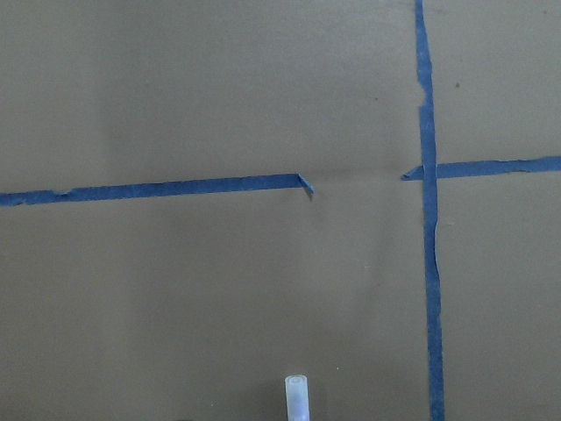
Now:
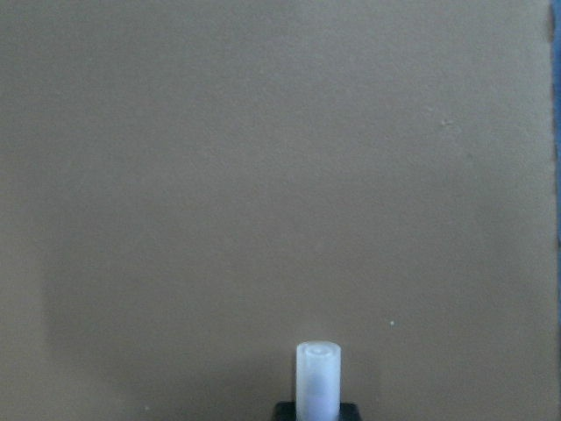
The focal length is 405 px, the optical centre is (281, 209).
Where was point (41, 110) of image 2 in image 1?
[164, 256]
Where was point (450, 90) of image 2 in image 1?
[368, 250]
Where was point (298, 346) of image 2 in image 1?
[286, 378]
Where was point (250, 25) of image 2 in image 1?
[266, 217]
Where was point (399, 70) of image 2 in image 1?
[341, 239]
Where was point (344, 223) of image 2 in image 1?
[312, 316]
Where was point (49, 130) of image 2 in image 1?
[167, 266]
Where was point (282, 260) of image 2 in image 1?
[281, 333]
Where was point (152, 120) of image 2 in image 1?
[217, 262]
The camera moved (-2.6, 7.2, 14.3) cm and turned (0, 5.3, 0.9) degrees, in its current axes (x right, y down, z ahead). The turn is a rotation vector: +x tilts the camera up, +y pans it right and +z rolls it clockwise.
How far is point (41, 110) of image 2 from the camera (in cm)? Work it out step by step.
Same point in image 1: (164, 256)
Lens distortion: small
With the camera's turn undone = (164, 256) rotated by (0, -5.3, -0.9) degrees = (123, 260)
Disparity in y = 260 - 110 = 150 px
Pixels from centre = 260 - 209 = 51 px
Depth = (focal length · move down - pixels from centre · move ahead) / disparity = (405 · 7.2 - 51 · 14.3) / 150 = (2916 - 729.3) / 150 = 2186.7 / 150 = 14.6 cm
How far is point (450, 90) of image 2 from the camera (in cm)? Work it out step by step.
Same point in image 1: (368, 250)
Lens distortion: small
With the camera's turn undone = (368, 250) rotated by (0, -5.3, -0.9) degrees = (330, 248)
Disparity in y = 248 - 90 = 158 px
Pixels from centre = 248 - 209 = 39 px
Depth = (focal length · move down - pixels from centre · move ahead) / disparity = (405 · 7.2 - 39 · 14.3) / 158 = (2916 - 557.7) / 158 = 2358.3 / 158 = 14.9 cm
